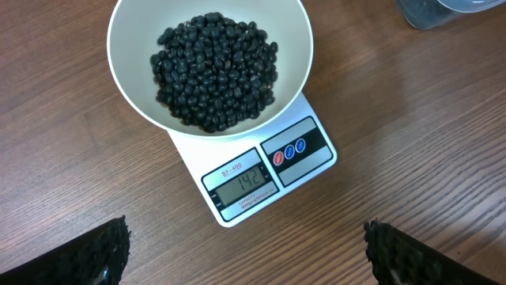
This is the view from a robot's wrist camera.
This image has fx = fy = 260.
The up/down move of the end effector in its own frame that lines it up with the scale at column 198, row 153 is 5.8 centimeters down.
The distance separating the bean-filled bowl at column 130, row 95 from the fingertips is 16.4 centimeters.
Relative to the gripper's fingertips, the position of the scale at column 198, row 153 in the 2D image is higher.
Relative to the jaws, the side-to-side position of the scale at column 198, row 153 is 5.9 centimeters to the left.
